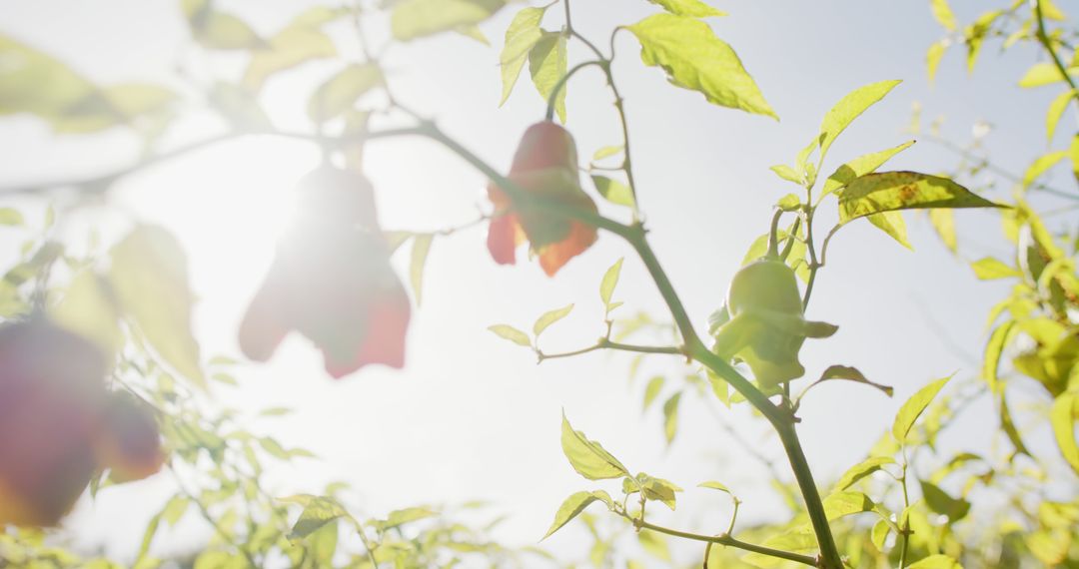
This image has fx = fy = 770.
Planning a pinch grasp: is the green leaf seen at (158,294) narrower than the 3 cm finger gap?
yes
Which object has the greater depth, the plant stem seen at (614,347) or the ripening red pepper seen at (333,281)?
plant stem
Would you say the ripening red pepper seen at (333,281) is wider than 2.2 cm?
yes
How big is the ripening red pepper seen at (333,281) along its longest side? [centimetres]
6.3
